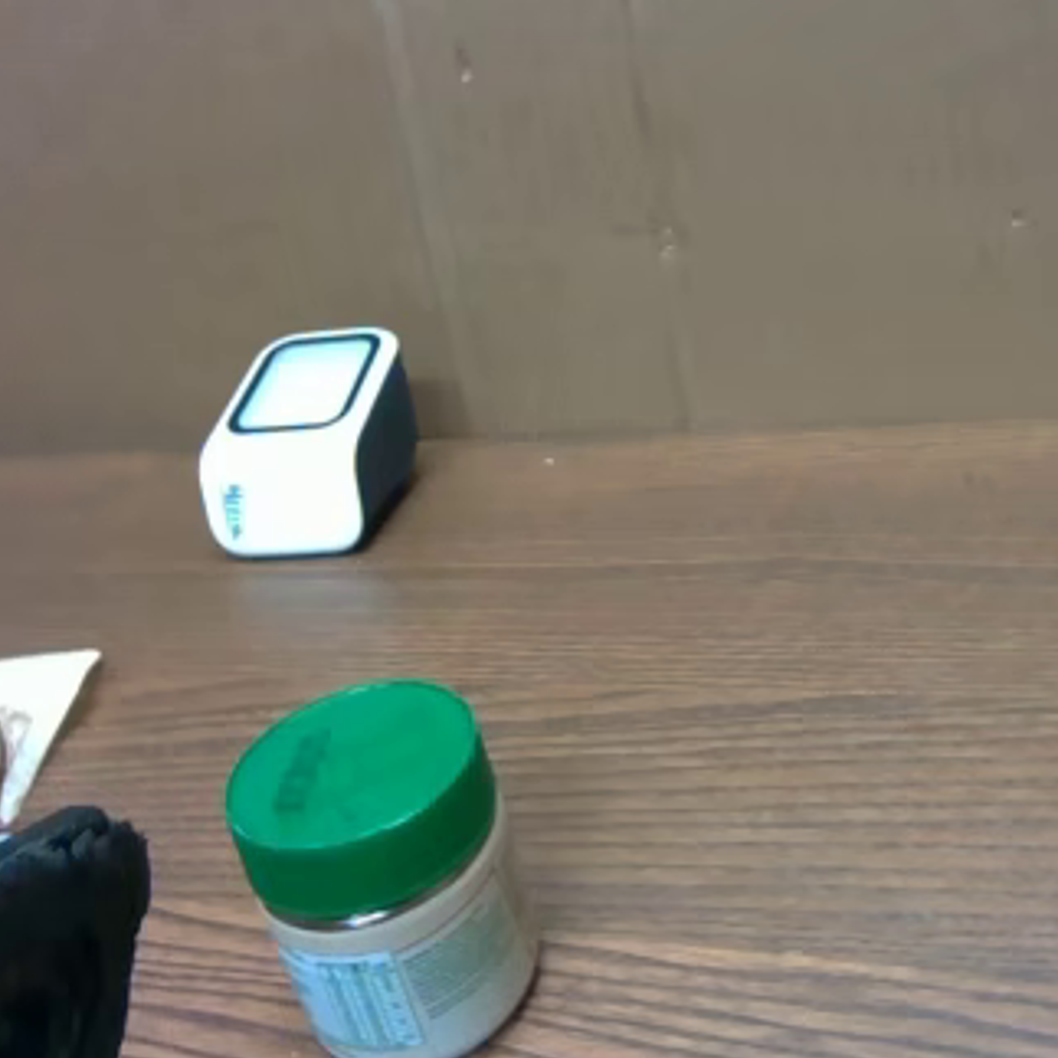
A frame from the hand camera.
Question: For my lab report, what is the width of the green lid located at (358, 791)?
Answer: 6.2 cm

Question: what depth is the green lid located at (358, 791) at
Answer: 26.4 cm

